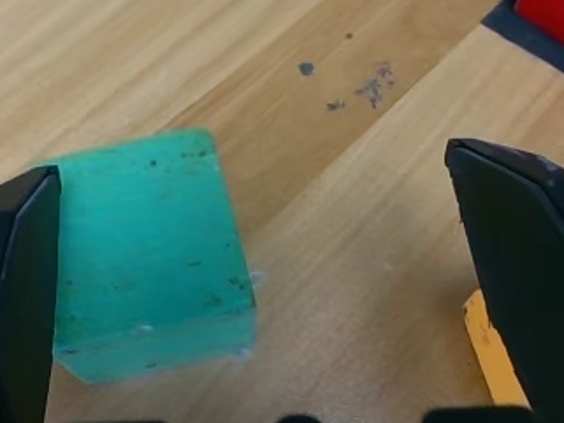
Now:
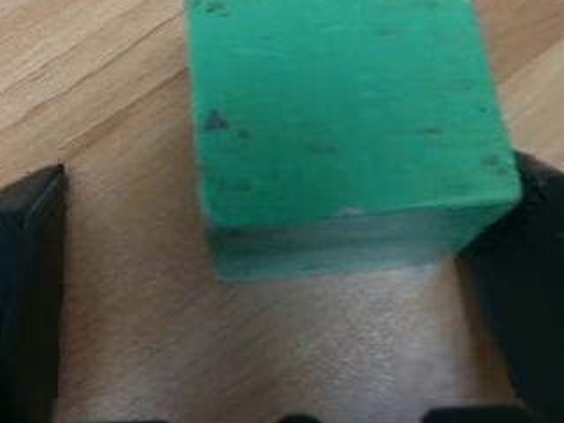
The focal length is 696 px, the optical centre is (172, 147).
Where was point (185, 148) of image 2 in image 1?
hidden
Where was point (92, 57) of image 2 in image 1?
out of view
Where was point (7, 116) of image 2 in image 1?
out of view
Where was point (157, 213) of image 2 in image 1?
hidden
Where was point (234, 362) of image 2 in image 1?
out of view
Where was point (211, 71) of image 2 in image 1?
hidden
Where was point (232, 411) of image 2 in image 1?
out of view
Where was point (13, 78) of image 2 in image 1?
out of view
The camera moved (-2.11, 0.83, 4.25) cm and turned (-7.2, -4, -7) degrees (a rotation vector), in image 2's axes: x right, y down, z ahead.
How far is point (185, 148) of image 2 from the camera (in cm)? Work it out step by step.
Same point in image 1: hidden, so can't triangulate
Estimated depth ≈ 13.2 cm
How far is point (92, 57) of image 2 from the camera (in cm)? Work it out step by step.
Same point in image 1: out of view, so can't triangulate
Estimated depth ≈ 14.2 cm
